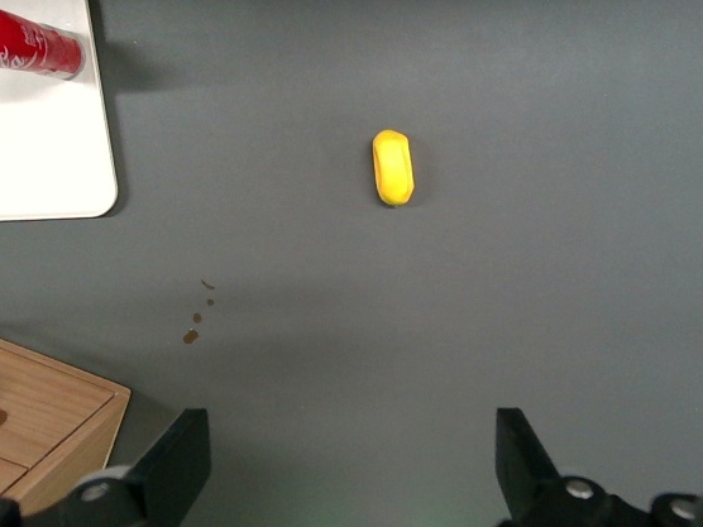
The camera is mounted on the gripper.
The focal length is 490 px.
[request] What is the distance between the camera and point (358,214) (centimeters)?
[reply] 58.0 cm
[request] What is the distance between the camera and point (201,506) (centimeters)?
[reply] 69.3 cm
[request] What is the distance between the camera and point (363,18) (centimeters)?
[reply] 52.6 cm
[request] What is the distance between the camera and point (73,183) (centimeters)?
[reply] 58.7 cm
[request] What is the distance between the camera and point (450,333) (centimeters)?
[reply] 61.1 cm
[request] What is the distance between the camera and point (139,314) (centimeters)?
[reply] 62.7 cm
